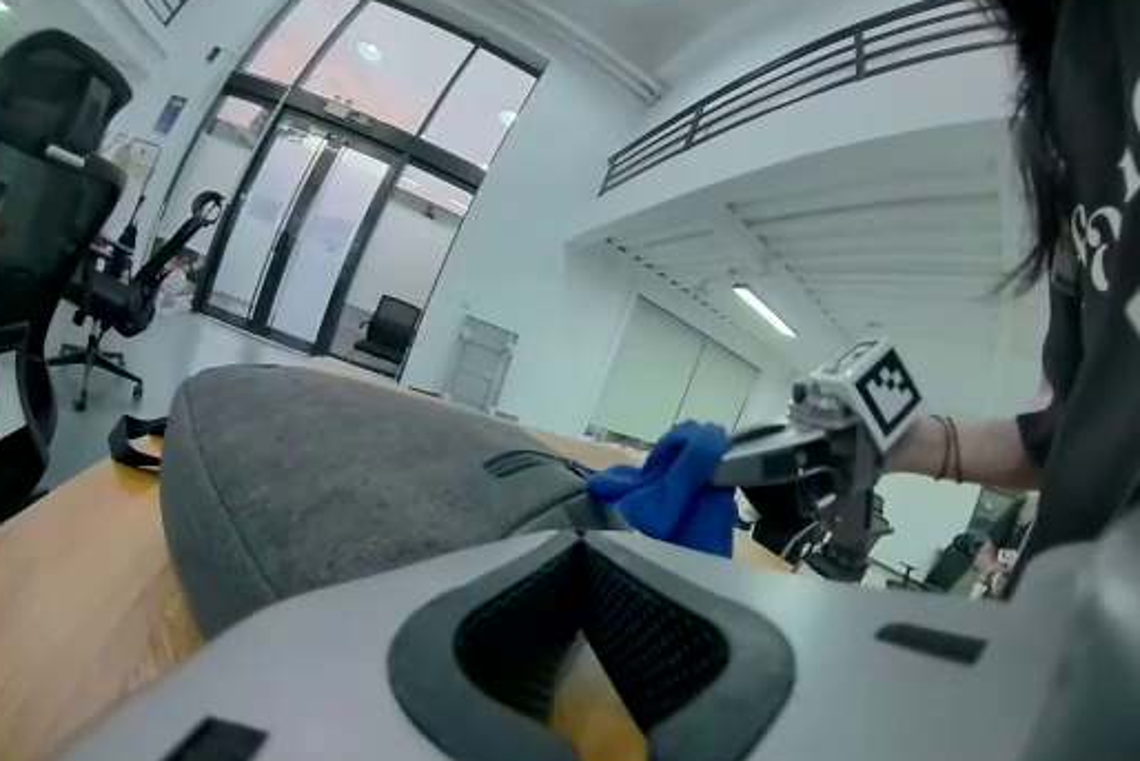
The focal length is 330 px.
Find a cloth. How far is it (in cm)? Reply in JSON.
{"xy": [677, 486], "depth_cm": 24.0}
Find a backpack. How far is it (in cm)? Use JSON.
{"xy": [304, 482], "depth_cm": 11.4}
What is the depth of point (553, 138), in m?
3.711
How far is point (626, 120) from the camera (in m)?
4.017
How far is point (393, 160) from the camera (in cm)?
325.3
